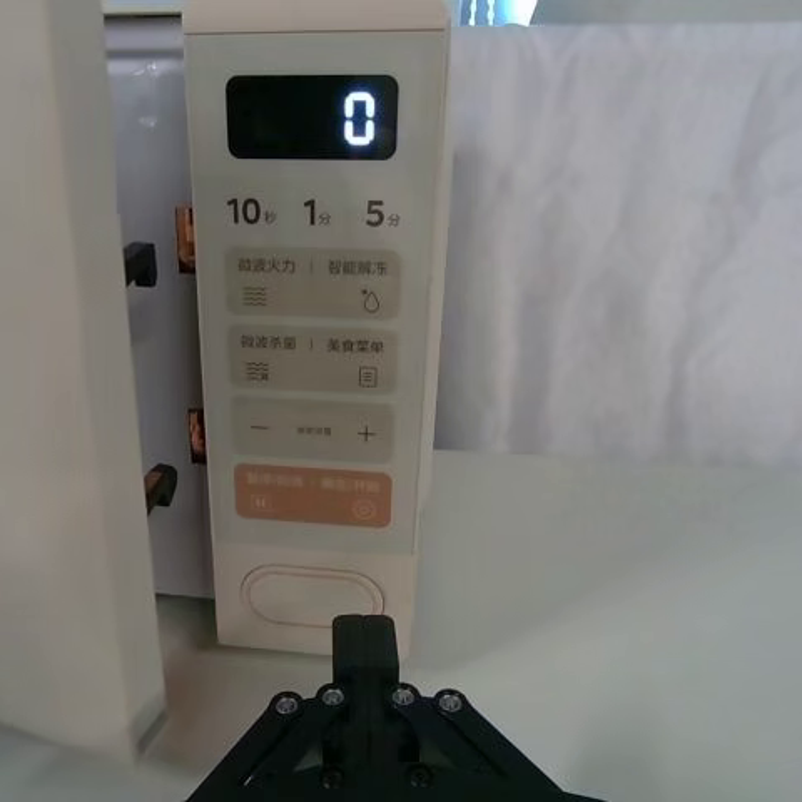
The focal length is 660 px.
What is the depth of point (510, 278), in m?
0.539
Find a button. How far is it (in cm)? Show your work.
Position in the image: (284, 593)
Opposite edges: (241, 593), (382, 600)
Span in pixels = √((382 - 241)² + (600 - 593)²) = 141 px
True span ≈ 5.8 cm
Distance = focal length · true span / span in pixels = 660 · 5.8 / 141 = 27.1 cm
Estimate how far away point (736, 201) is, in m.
0.493
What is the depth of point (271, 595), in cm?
27.0
